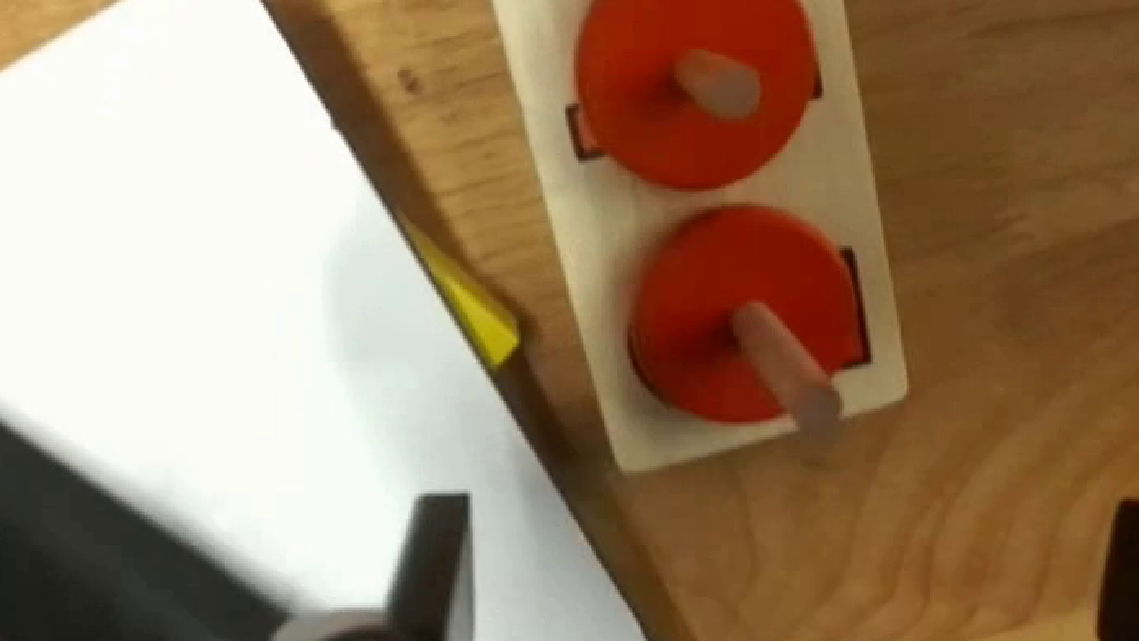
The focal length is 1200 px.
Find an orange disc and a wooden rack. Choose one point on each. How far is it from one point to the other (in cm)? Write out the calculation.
Orange disc: pixel (699, 320), depth: about 19.9 cm
Wooden rack: pixel (656, 441), depth: about 21.1 cm
Offset across the image: about 2.2 cm
Depth offset = 21.1 - 19.9 = 1.2 cm
Distance = sqrt(offset across the image^2 + depth offset^2) = sqrt(2.2^2 + 1.2^2) = 2.5 cm
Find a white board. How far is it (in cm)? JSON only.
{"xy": [206, 327], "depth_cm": 18.7}
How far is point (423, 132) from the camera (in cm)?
20.2
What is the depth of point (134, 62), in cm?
17.2
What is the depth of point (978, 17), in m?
0.203
